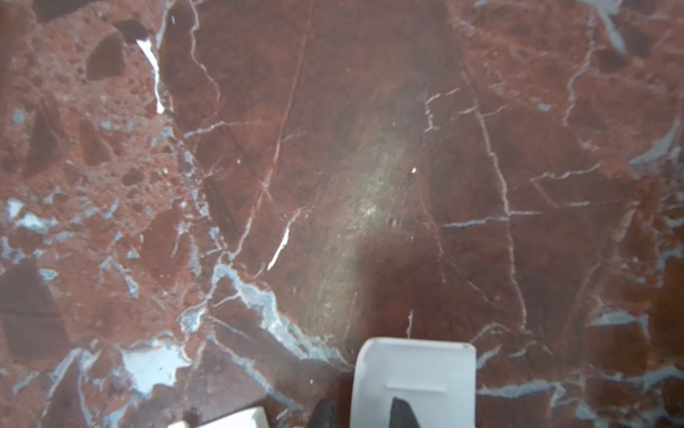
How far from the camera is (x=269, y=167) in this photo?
0.11 metres

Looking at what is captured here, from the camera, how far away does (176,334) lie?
11.1 cm

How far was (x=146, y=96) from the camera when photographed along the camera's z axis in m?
0.12

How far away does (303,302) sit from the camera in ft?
0.35

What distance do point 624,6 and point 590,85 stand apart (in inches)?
1.08

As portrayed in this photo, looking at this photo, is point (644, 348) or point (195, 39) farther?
point (195, 39)

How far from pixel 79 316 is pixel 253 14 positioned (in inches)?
4.35

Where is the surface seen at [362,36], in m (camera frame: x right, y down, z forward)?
(0.007, -0.056, 0.116)

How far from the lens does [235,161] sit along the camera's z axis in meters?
0.12

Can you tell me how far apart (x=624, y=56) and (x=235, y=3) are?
130 mm

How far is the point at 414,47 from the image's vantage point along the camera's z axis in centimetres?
11.3

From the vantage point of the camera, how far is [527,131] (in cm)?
10.6

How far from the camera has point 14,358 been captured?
0.12 metres

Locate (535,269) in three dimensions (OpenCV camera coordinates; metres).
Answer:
(0.059, 0.016, 0.100)

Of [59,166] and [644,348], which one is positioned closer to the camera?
[644,348]

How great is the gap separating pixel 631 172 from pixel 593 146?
1.3 centimetres

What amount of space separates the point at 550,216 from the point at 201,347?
0.377ft

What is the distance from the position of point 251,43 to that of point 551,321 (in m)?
0.13

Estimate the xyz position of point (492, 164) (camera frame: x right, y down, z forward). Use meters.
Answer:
(0.047, -0.014, 0.106)

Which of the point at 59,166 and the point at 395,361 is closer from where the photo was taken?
the point at 395,361

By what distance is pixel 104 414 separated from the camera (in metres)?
0.11
